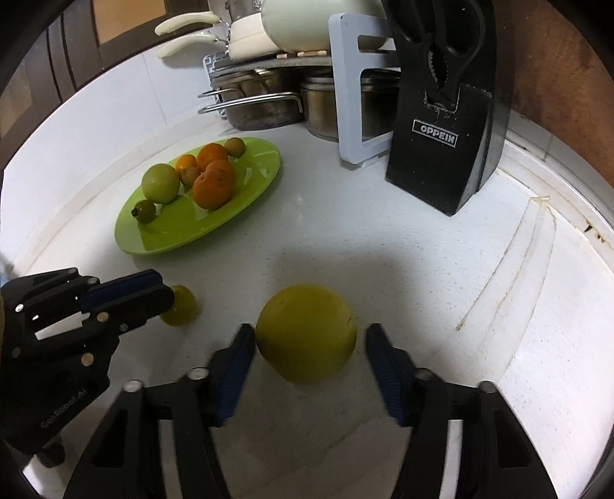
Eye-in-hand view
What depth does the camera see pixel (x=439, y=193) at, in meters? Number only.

0.182

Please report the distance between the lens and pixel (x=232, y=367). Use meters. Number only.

0.083

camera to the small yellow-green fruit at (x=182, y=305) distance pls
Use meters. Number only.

0.139

